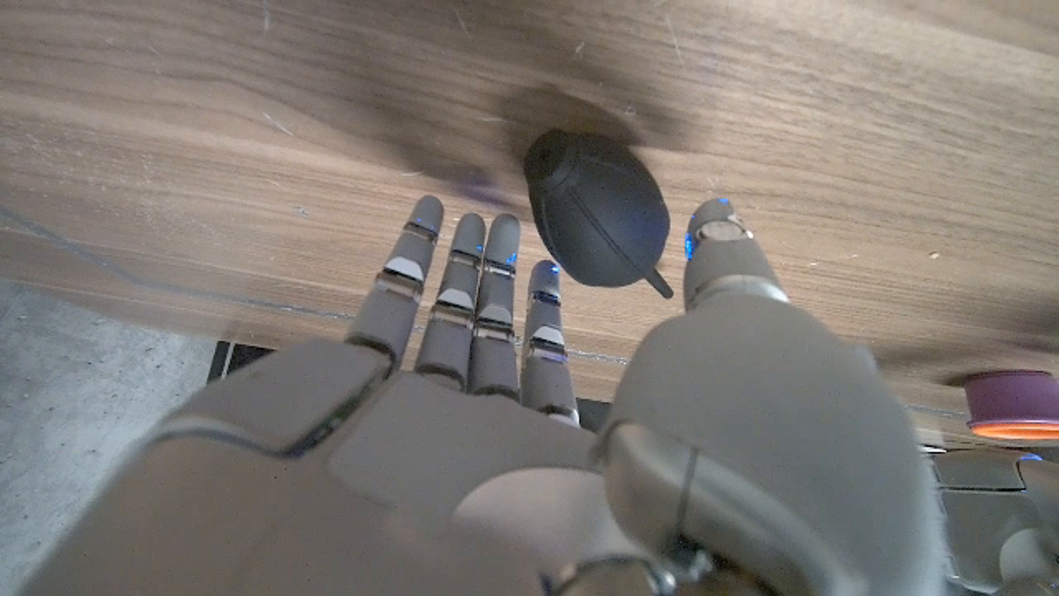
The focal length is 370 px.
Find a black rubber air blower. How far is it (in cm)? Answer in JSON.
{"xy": [599, 206], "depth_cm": 13.4}
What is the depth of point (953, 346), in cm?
29.7
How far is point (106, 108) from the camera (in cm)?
17.9
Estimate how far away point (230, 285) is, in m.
0.377
